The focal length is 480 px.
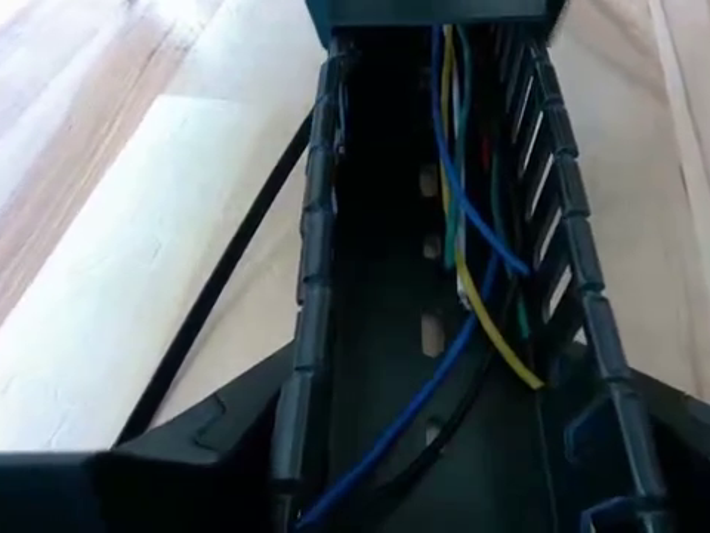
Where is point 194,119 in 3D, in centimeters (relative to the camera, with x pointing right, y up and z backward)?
(-6.0, 5.6, -18.6)

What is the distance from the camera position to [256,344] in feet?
0.443

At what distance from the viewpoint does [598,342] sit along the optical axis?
0.076 meters

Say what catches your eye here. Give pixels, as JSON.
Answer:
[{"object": "cables", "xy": [463, 279]}]

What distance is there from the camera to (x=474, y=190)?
0.134m

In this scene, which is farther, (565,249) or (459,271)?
(459,271)

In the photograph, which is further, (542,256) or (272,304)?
(272,304)

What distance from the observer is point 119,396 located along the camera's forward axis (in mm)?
131

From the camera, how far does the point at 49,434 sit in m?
0.127

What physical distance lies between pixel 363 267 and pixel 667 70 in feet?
0.493

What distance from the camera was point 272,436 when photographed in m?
0.069

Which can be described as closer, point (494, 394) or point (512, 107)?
point (494, 394)

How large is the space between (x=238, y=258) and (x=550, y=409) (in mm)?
99

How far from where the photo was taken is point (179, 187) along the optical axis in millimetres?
168

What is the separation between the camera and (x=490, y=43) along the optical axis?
0.145 metres

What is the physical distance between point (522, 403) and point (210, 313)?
89 millimetres

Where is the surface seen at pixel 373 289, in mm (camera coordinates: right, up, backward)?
(5, -6, -126)
